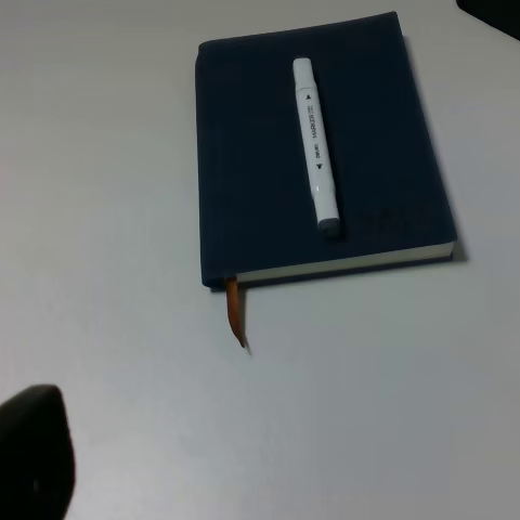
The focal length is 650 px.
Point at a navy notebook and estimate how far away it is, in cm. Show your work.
Location: (261, 237)
Edges: (198, 169), (427, 134)
Span in the image = √((427 - 198)² + (169 - 134)²) = 232 px
Actual span ≈ 15.5 cm
Depth = focal length · actual span / span in the image = 650 · 15.5 / 232 = 43.4 cm
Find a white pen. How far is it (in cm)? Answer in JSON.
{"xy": [316, 154], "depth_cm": 41.8}
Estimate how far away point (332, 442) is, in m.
0.35
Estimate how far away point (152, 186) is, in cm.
45.4
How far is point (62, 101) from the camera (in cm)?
50.6
